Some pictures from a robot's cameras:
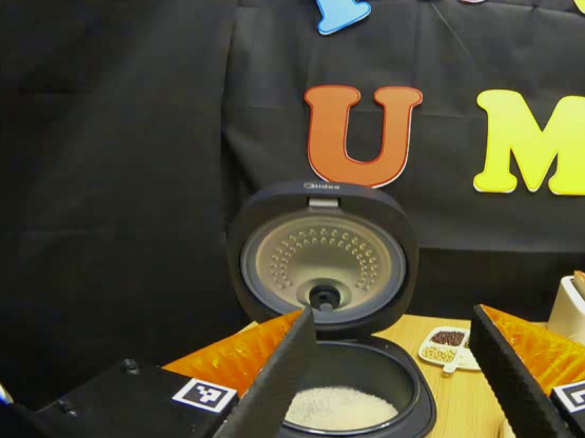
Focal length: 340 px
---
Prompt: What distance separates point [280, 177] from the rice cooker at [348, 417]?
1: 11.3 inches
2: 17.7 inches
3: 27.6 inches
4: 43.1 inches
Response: 3

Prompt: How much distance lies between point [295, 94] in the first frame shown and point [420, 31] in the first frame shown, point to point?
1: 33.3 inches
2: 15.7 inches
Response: 2

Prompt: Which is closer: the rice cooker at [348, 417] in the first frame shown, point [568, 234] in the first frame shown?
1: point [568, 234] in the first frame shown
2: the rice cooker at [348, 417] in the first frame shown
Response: 2

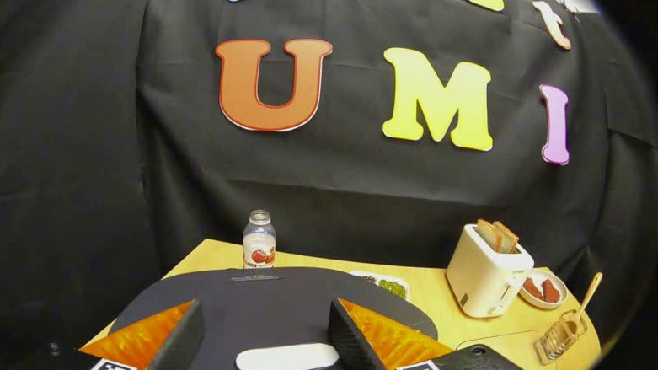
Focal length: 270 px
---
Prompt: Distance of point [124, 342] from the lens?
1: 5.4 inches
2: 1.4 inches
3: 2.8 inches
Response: 3

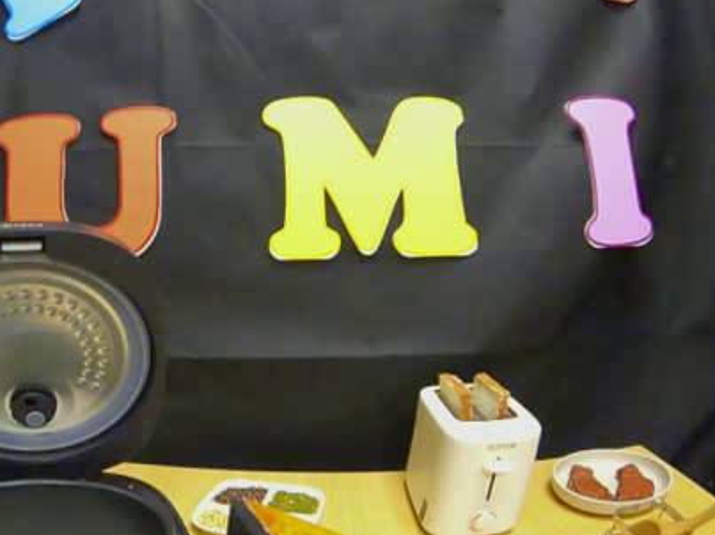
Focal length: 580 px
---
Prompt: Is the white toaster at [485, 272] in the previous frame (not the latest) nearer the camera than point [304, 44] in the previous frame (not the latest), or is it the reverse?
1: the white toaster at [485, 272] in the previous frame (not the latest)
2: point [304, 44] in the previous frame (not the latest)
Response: 1

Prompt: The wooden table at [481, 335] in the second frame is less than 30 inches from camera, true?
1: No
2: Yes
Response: 2

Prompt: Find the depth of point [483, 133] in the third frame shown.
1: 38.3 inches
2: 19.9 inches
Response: 1

